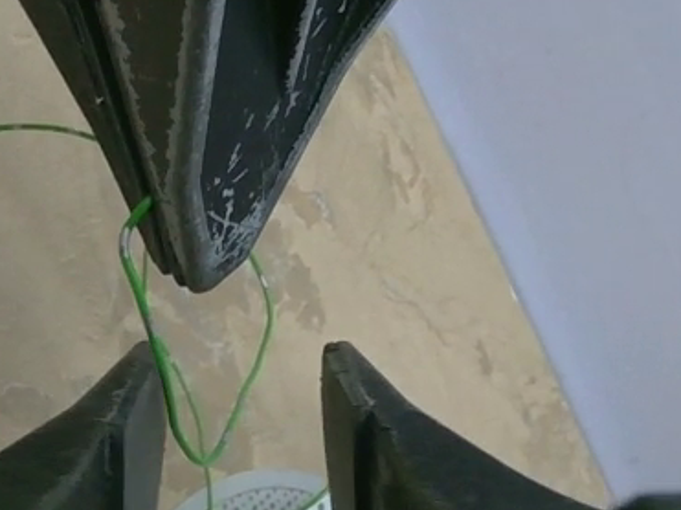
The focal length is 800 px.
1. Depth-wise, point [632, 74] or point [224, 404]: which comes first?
Point [224, 404].
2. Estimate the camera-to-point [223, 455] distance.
315 mm.
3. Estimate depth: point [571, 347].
598 mm.
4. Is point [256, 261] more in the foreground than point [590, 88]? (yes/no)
Yes.
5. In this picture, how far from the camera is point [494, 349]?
507 mm.
